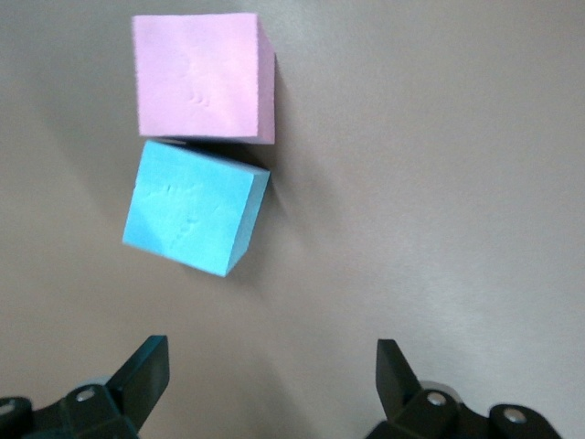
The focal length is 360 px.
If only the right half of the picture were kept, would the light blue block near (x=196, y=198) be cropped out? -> Yes.
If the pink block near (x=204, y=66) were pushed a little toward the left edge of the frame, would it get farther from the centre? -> Yes.
